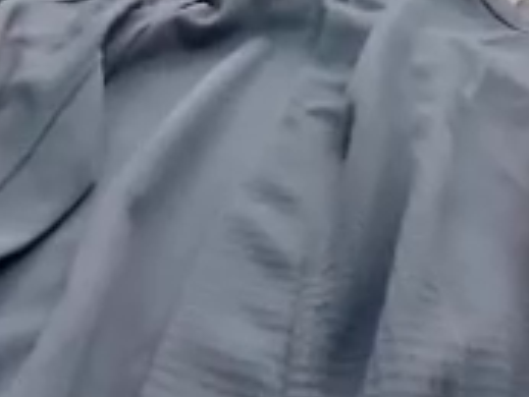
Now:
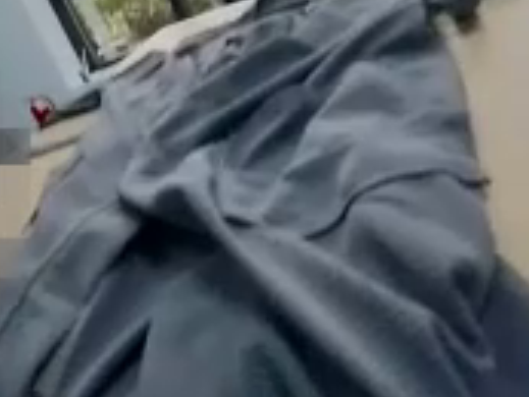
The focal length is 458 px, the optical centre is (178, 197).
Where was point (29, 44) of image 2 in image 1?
out of view
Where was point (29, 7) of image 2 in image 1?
out of view
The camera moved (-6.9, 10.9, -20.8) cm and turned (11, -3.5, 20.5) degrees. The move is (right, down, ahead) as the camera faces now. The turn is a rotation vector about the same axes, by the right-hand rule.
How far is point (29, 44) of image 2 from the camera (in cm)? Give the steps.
Match in image 1: out of view, so can't triangulate
Estimated depth: about 309.9 cm
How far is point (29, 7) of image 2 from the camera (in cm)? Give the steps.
Match in image 1: out of view, so can't triangulate
Estimated depth: about 294.7 cm
